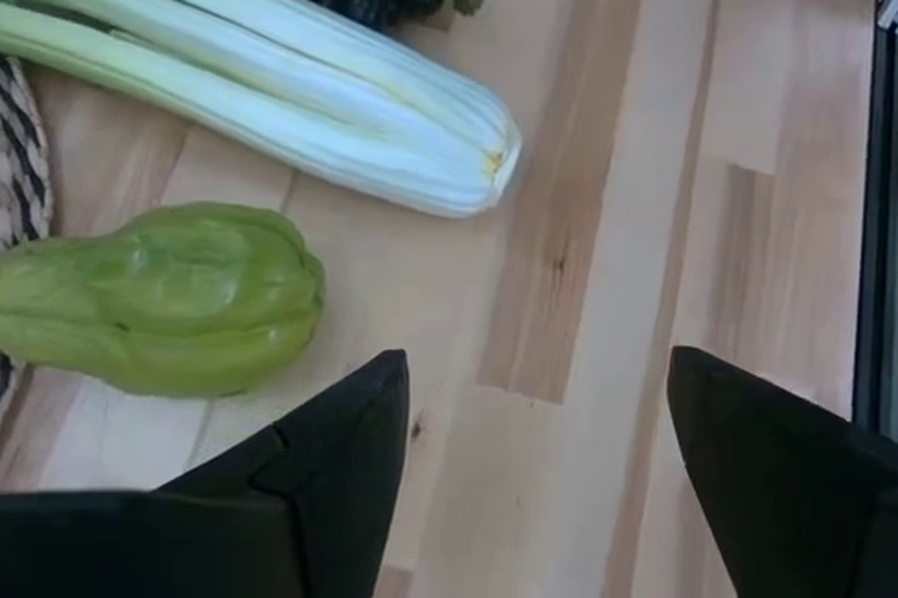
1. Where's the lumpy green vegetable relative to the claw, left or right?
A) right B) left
B
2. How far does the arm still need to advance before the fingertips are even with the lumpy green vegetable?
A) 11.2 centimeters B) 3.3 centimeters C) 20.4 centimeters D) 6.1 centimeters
D
